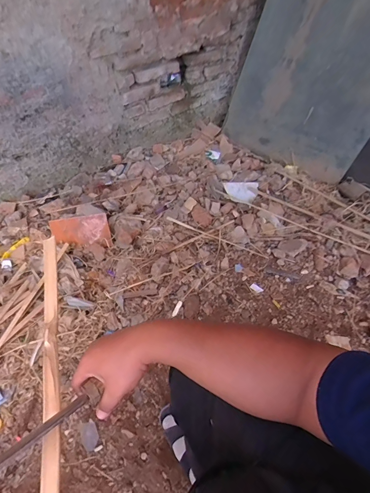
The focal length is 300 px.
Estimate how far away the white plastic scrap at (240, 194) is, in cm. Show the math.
Opposite edges: (223, 186), (258, 186)
True size ≈ 15.5 cm
Size in the image = 258 - 223 = 35 px
Distance from the camera = focal length · true size / size in the image = 300 · 15.5 / 35 = 132.9 cm
